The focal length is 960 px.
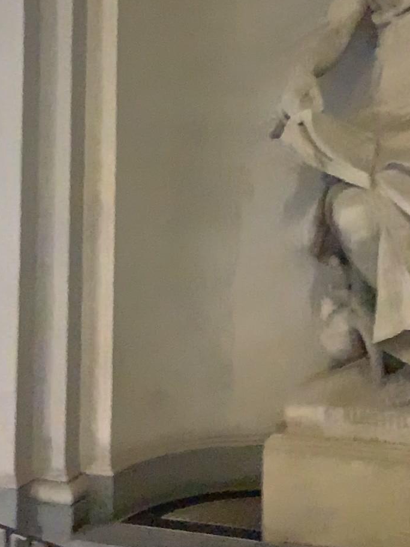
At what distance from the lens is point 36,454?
4.88 metres

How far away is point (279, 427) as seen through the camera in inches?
191

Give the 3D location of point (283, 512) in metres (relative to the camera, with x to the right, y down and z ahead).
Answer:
(0.37, 1.12, 4.75)

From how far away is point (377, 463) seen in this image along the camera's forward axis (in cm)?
461

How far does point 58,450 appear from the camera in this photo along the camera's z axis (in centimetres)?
495

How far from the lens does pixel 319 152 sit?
4.51 meters

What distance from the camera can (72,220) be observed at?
4.93 meters

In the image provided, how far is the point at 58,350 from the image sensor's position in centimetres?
492

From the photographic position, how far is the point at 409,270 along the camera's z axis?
4.39m

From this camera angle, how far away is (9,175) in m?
4.70
